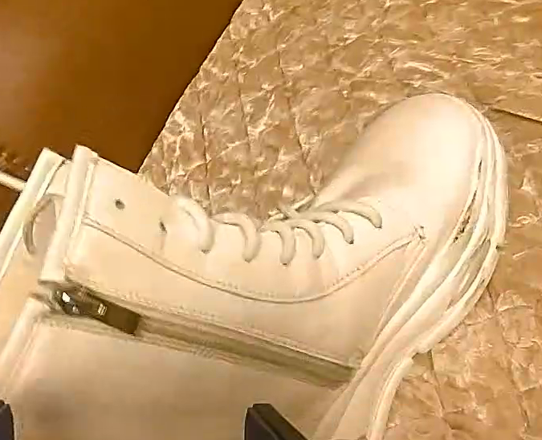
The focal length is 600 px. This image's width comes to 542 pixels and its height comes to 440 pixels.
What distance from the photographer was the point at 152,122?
561 mm

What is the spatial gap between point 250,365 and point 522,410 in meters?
0.144

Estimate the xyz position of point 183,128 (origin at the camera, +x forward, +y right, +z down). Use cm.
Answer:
(54.2, -7.8, -8.5)

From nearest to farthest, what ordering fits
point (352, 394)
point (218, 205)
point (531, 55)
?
point (352, 394) → point (531, 55) → point (218, 205)

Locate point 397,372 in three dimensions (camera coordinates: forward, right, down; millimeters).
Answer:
(307, 69, 78)

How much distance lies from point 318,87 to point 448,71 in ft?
0.357

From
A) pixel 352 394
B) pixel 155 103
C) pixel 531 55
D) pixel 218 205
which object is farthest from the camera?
pixel 155 103

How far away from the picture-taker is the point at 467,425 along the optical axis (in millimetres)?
281

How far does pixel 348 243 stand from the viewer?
269 mm

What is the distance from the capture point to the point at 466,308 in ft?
1.026

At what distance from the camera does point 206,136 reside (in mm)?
518

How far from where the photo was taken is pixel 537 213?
32.2 centimetres

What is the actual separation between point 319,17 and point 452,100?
0.225 m

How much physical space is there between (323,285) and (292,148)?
207 mm

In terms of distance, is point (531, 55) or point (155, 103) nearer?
point (531, 55)

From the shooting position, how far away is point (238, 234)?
0.778ft

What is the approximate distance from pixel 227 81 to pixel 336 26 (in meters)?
0.113

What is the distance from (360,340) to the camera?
0.913 feet

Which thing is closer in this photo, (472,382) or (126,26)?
(472,382)

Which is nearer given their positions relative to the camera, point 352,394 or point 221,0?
point 352,394

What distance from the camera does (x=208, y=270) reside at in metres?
0.221

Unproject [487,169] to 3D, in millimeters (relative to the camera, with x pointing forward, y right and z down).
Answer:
(317, 120, -30)

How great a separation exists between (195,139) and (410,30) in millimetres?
208
